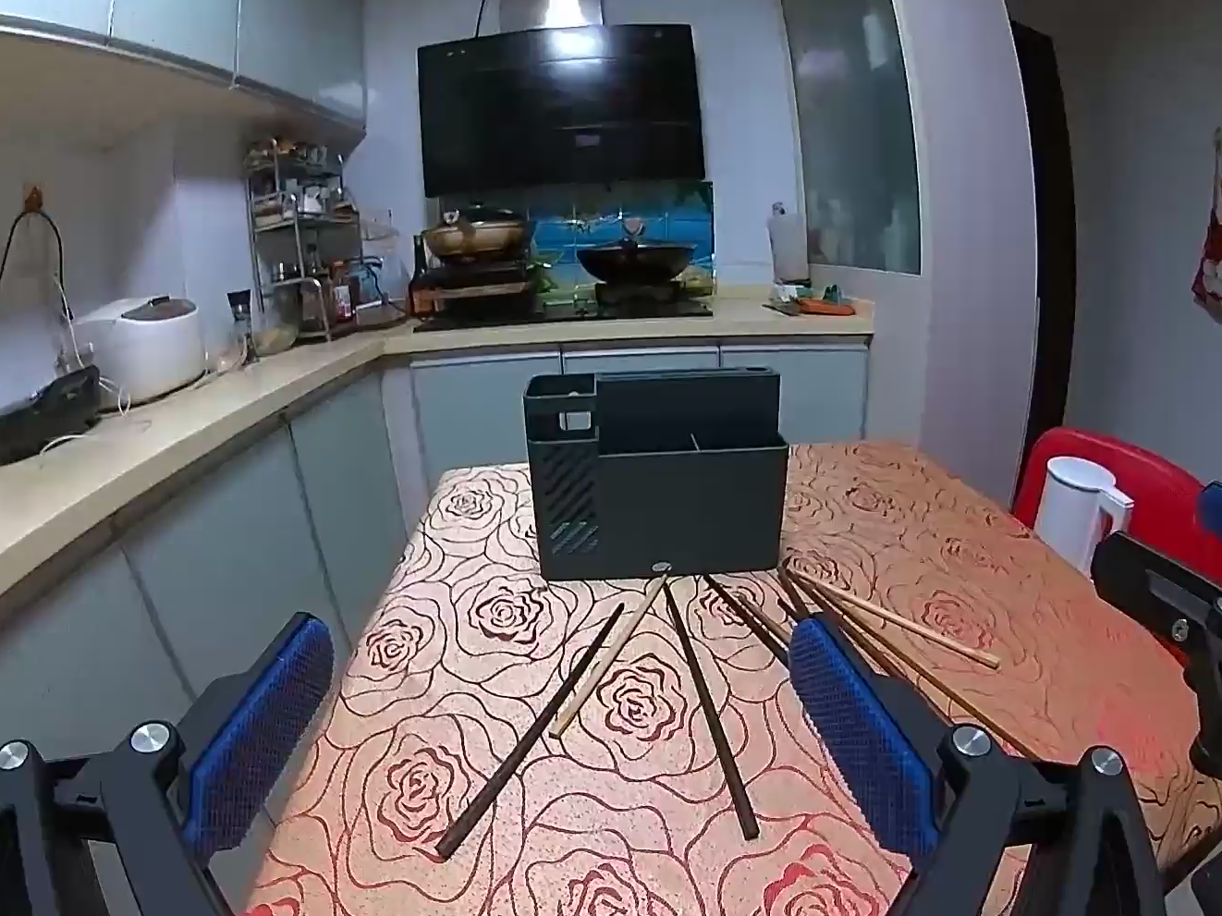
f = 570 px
Of the dark patterned chopstick at (503, 773) and the black box, which sits deeper in the scene? Format: JSON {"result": "black box"}
how wide would u say the black box is
(Unit: metres) Format: JSON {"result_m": 0.206}
What is the distance between the camera and the rice cooker at (143, 348) (metres)? Format: JSON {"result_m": 0.877}
